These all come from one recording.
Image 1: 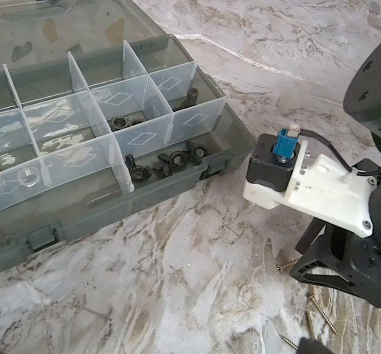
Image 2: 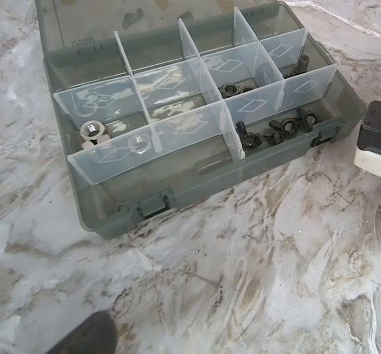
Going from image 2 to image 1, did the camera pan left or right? Right
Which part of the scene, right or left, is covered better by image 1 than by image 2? Right
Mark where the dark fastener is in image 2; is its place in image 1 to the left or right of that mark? Left
